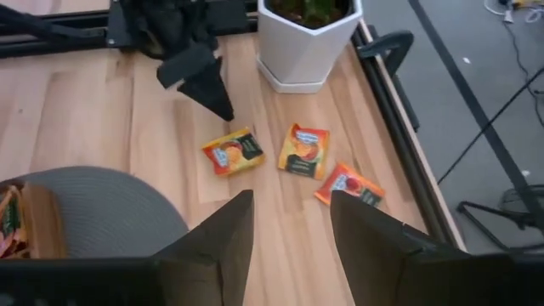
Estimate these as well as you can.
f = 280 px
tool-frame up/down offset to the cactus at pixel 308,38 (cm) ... up: 7.0
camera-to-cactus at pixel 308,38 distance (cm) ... 33.2
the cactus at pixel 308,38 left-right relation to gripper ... right
